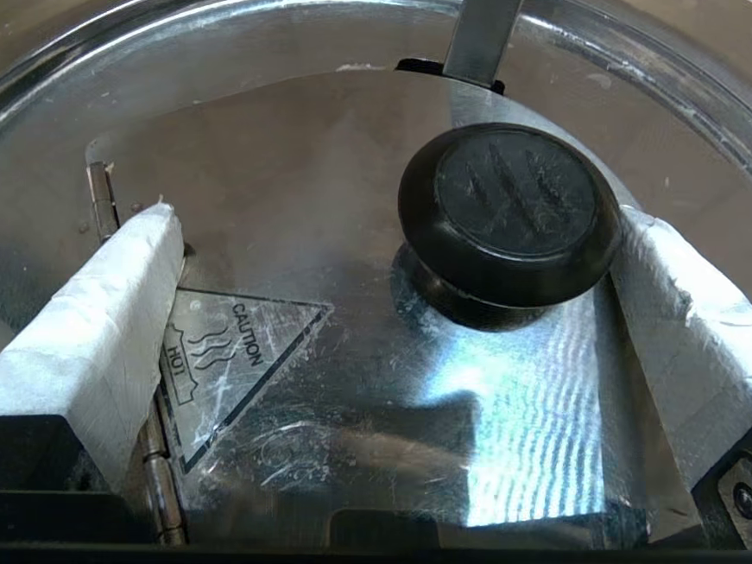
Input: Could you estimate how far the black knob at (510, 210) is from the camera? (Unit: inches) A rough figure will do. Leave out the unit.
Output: 4
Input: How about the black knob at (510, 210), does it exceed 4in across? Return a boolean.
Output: False
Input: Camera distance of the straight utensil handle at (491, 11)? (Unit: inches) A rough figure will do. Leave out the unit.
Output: 5
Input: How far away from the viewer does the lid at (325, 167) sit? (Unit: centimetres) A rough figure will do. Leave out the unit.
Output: 14
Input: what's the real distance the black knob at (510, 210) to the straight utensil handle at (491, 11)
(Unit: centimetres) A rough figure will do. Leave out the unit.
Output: 6
